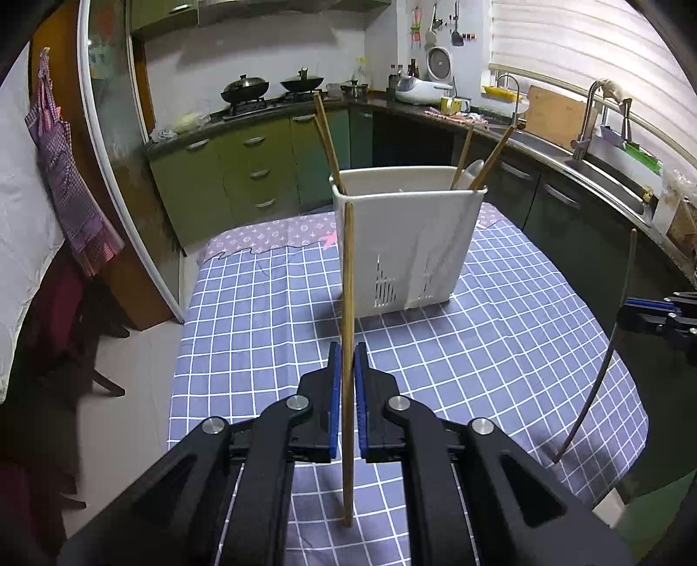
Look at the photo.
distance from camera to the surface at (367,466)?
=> 20 cm
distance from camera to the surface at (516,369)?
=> 25 cm
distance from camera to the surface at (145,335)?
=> 116 cm
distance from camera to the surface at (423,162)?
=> 113 cm
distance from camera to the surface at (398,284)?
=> 28 cm
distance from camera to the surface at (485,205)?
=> 52 cm
